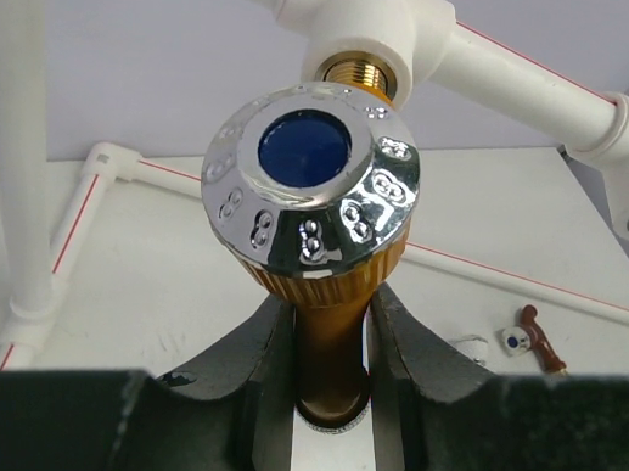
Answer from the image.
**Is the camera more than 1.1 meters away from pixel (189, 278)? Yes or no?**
no

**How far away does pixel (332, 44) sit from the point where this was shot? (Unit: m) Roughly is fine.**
0.15 meters

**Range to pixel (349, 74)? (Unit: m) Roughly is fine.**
0.15 meters

